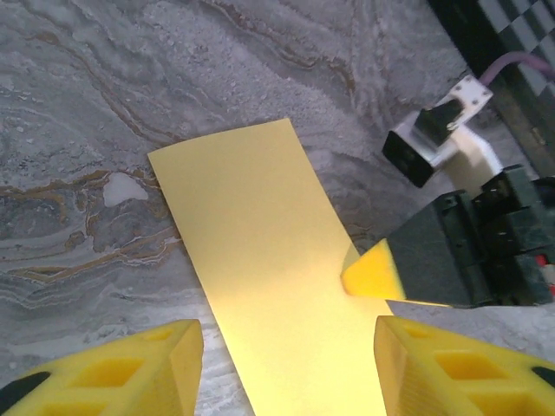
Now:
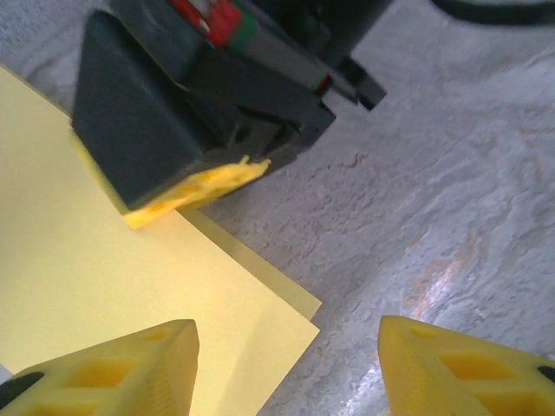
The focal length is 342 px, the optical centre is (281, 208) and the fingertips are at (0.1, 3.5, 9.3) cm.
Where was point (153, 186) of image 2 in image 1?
[434, 302]
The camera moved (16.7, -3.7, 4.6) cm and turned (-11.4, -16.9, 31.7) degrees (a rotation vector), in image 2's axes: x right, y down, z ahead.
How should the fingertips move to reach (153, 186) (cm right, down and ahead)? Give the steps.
Same point in image 1: (434, 302)
Lens distortion: small
With the camera's turn undone = (434, 302) rotated by (11.4, 16.9, -31.7) degrees = (586, 103)
Shift in x = 586 - 153 = 433 px
Pixels from centre = 586 - 281 = 305 px
Depth = (focal length · move right - pixels from centre · move ahead) / shift = (342 · 16.7 - 305 · 4.6) / 433 = (5711.4 - 1403) / 433 = 4308.4 / 433 = 10.0 cm
Right of the camera = (x - centre x) · depth / focal length = (153 - 281) · 10.0 / 342 = -3.7 cm
Down from the camera = (y - centre y) · depth / focal length = (186 - 208) · 10.0 / 342 = -0.6 cm
Offset = (right, down, depth) - fingertips = (-3.7, -0.6, 10.0) - (0.1, 3.5, 9.3) = (-3.8, -4.1, 0.7) cm
Between the fingers? no
